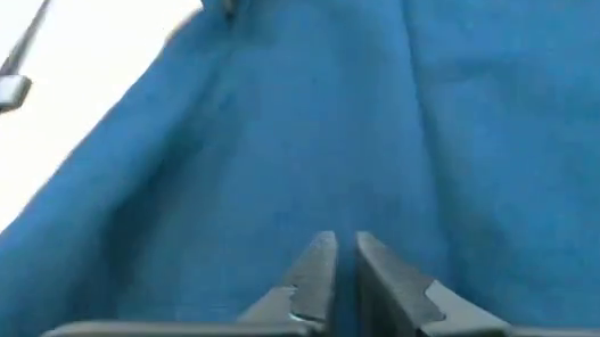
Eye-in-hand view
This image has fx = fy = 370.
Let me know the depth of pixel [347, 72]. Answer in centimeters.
Somewhere near 16.8 centimetres.
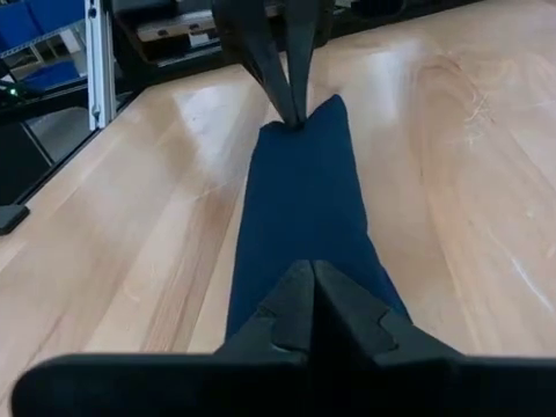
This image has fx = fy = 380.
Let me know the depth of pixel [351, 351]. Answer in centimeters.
Somewhere near 6.8 centimetres.
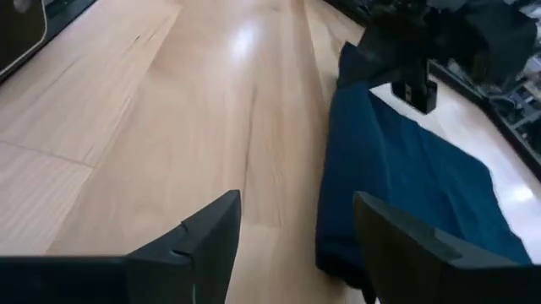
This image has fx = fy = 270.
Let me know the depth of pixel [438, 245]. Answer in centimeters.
Somewhere near 6.4 centimetres.
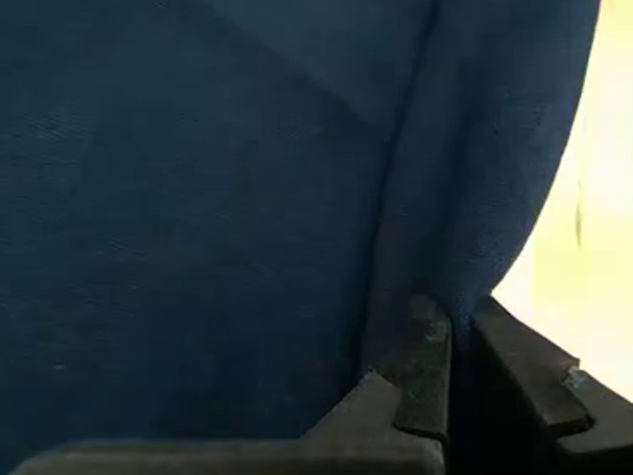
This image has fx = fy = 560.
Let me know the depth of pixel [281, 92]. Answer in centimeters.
Somewhere near 11.9 centimetres.
